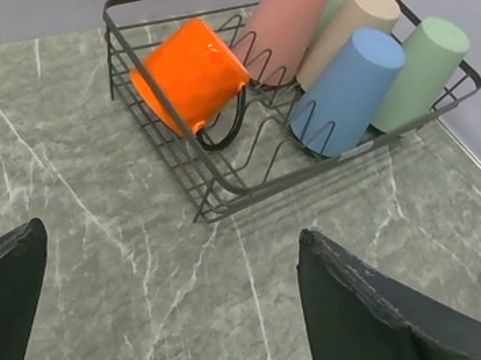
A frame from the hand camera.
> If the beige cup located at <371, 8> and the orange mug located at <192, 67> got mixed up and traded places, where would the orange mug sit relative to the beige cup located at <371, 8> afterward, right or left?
right
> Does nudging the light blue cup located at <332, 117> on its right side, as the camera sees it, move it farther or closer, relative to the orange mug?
closer
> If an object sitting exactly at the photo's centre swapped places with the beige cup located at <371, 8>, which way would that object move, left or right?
right
